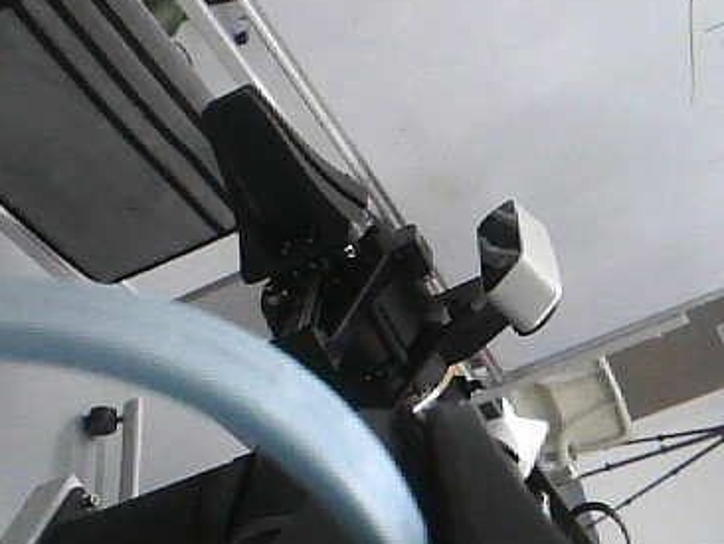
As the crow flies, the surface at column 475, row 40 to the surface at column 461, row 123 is 4.6 inches.
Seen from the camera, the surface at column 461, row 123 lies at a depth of 45.8 inches.
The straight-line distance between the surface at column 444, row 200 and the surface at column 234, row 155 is 34.0 inches.
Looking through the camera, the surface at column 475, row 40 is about 42.5 inches away.
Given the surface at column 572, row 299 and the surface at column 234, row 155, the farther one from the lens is the surface at column 572, row 299.
